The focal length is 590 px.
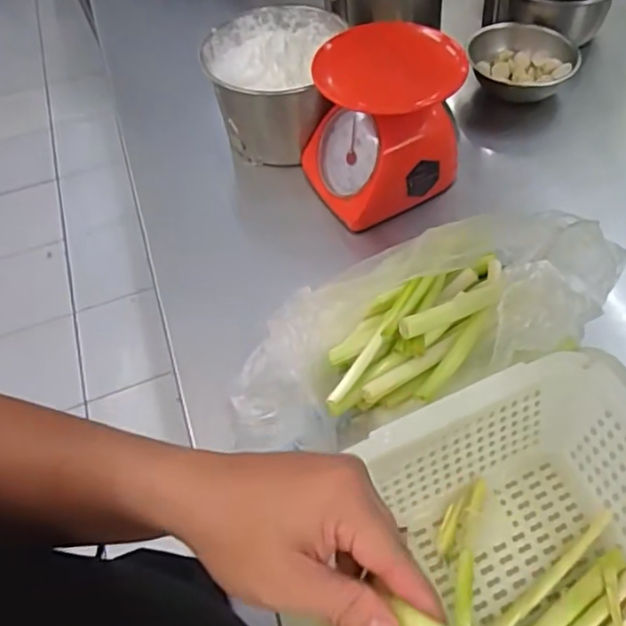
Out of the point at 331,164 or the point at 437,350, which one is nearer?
the point at 437,350

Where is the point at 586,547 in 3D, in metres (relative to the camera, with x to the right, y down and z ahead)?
(0.208, 0.174, 0.432)

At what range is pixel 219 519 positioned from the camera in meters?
0.278

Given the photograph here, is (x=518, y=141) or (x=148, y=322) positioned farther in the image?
(x=148, y=322)

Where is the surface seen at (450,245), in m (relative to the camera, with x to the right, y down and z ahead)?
(0.126, -0.061, 0.510)

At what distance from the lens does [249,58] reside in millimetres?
783

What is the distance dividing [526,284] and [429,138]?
319 mm

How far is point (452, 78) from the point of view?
571mm

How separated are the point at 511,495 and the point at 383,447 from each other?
135mm

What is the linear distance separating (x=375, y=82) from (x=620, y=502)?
17.39 inches

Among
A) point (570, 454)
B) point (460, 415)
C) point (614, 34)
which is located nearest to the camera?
point (460, 415)

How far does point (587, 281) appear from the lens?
430 millimetres

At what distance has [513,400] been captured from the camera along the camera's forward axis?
1.399 feet

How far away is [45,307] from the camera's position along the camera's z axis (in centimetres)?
191.9

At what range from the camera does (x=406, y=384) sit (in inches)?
19.29

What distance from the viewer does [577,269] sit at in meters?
0.425

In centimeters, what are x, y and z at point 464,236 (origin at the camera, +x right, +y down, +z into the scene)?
(14.0, -7.0, 51.1)

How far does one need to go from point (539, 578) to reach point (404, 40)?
53.3 cm

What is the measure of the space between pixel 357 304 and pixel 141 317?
143.2 cm

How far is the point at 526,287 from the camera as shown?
1.336ft

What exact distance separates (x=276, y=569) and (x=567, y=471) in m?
0.298

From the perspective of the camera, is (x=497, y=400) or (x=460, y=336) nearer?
(x=497, y=400)

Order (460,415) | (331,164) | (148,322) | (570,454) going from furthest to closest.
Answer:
(148,322)
(331,164)
(570,454)
(460,415)
